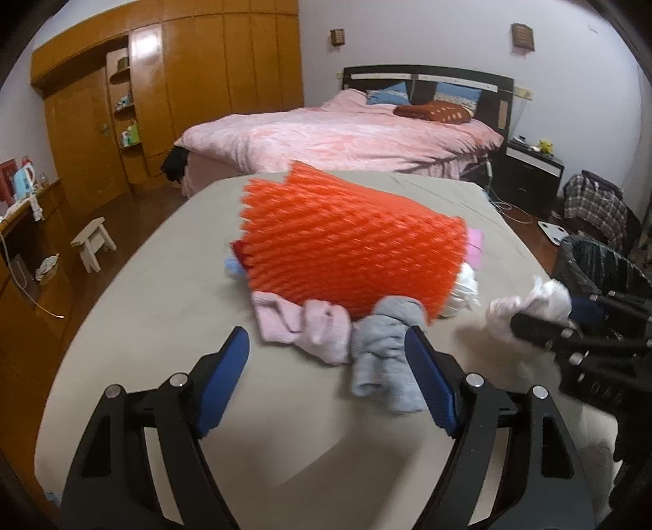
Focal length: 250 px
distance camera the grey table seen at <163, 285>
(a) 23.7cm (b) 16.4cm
a
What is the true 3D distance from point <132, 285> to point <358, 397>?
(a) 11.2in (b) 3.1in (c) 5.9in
a
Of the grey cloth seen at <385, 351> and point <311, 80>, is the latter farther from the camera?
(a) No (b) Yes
b
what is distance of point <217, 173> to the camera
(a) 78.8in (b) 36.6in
b
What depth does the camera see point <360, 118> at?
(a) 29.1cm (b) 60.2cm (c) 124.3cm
c
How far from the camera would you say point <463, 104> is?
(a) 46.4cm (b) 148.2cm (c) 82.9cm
b
